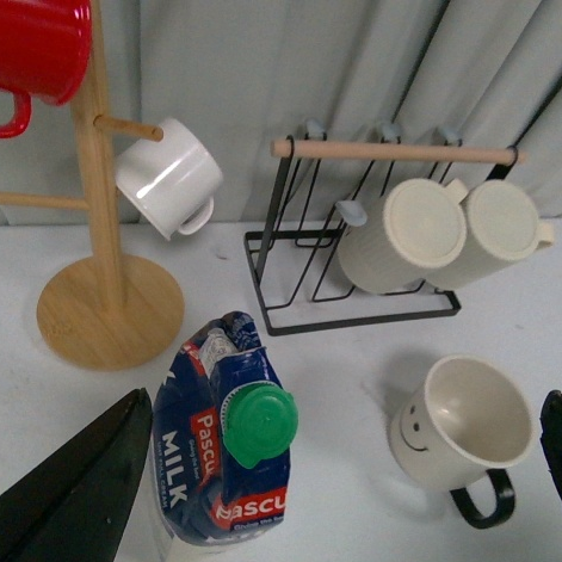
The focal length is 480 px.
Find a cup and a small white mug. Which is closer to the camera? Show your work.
Cup: pixel (465, 426), depth ≈ 43.9 cm
Small white mug: pixel (412, 233), depth ≈ 37.3 cm
Compare the depths: 37.3 < 43.9
Answer: small white mug
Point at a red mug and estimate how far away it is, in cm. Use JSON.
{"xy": [25, 48], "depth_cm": 21.3}
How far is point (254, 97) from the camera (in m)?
0.395
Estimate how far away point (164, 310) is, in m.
0.447
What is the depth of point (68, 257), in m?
0.475
